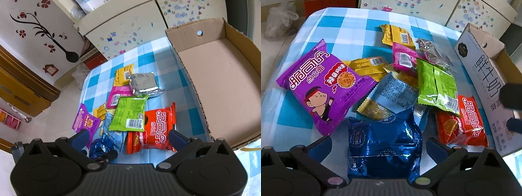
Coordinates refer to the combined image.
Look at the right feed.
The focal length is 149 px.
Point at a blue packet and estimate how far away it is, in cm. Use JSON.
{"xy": [384, 146], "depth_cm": 12.1}
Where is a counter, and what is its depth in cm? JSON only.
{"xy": [352, 18], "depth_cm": 30.5}
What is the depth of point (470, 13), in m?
0.332
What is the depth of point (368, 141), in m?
0.123
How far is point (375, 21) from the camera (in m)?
0.312
